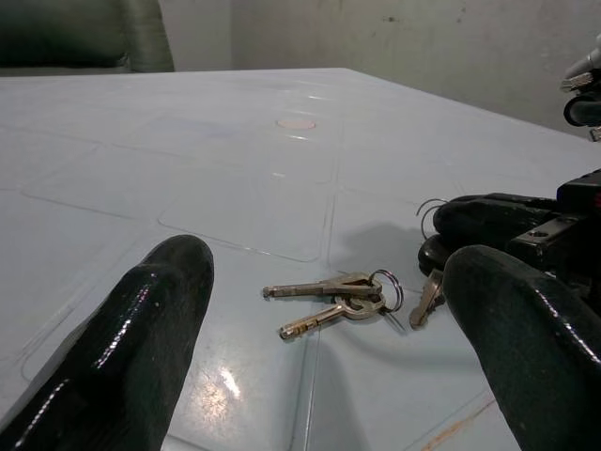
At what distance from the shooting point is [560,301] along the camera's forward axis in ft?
0.22

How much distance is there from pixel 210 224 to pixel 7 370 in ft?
0.39

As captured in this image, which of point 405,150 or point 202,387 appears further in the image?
point 405,150

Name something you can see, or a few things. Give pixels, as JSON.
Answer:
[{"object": "split ring", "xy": [401, 293]}]

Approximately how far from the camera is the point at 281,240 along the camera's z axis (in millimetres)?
219

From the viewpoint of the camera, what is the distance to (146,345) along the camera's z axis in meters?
0.06

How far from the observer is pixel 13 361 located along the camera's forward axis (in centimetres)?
13.7

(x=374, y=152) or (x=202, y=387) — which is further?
(x=374, y=152)

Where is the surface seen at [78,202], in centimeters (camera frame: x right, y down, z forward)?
(-14.3, -1.3, 23.9)

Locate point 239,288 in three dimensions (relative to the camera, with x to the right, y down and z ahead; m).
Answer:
(-0.031, 0.031, 0.181)

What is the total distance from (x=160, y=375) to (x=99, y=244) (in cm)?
15.7

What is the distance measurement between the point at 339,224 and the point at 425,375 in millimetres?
112

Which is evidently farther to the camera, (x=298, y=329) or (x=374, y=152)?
(x=374, y=152)

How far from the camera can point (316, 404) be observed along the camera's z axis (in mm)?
134

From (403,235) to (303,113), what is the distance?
0.30m

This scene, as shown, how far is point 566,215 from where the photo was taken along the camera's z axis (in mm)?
166

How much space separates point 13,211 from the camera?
0.22 metres

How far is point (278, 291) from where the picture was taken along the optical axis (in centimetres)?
18.0
